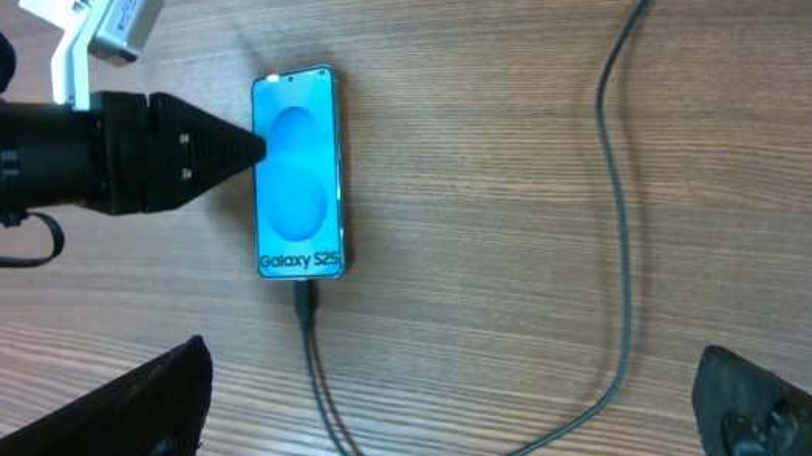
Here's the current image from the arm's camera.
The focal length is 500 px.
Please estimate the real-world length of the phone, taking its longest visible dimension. 14.4 centimeters.
